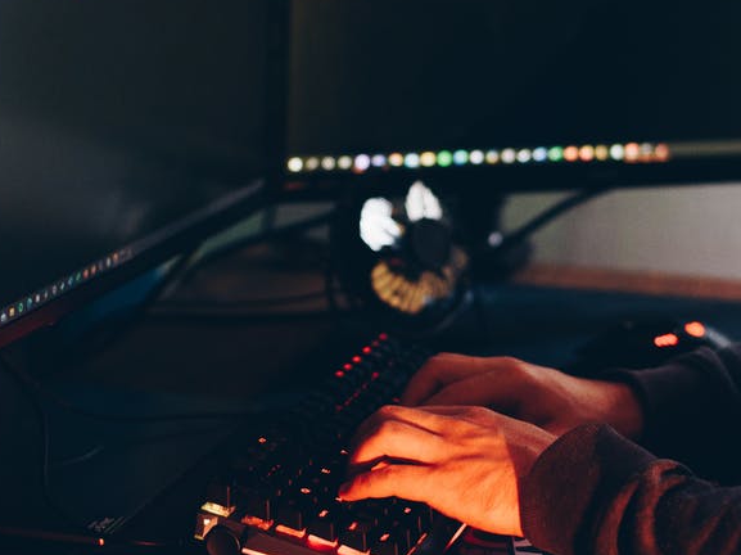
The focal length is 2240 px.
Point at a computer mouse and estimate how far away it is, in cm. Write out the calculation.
Position in the image: (644, 344)
Edge pixels: (566, 368), (718, 330)
Size in pixels = √((718 − 566)² + (368 − 330)²) = 157 px
Real size ≈ 13.5 cm
Depth = focal length × real size / size in pixels = 2240 × 13.5 / 157 = 192.6 cm
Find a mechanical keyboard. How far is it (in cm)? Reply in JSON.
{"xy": [310, 477], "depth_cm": 160.8}
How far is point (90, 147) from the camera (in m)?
1.735
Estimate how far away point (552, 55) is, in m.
2.114
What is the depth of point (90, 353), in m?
1.983
